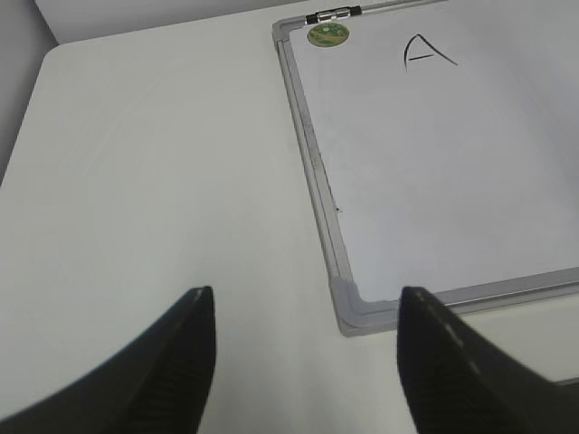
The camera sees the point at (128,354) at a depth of 8.4 centimeters.
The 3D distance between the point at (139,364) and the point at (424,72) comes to 51.0 centimeters.
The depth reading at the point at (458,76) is 51.1 centimeters.
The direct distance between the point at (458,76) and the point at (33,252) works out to 48.3 centimeters.
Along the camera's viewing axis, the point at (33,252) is 42.7 centimeters out.
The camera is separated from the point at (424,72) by 52.1 centimeters.
